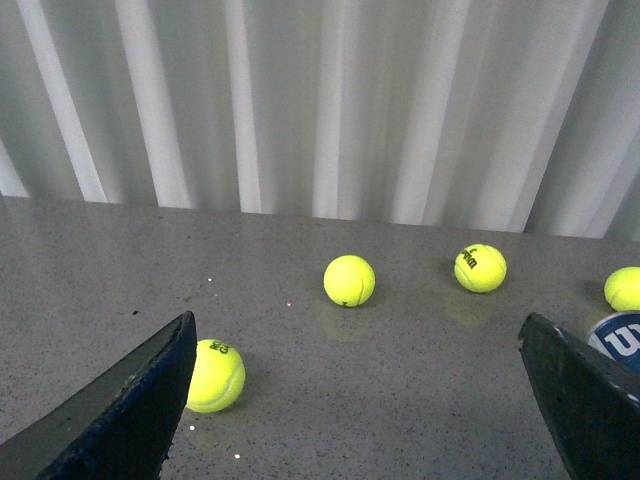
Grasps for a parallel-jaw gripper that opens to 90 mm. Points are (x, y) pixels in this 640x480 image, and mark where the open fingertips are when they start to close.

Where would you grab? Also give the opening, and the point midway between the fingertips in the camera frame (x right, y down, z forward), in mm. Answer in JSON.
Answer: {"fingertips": [[319, 276], [379, 289]], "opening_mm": 81, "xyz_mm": [38, 49, 526]}

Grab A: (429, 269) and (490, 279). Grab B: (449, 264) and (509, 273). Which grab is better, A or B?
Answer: B

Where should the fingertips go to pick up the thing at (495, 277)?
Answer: [[450, 271], [509, 270]]

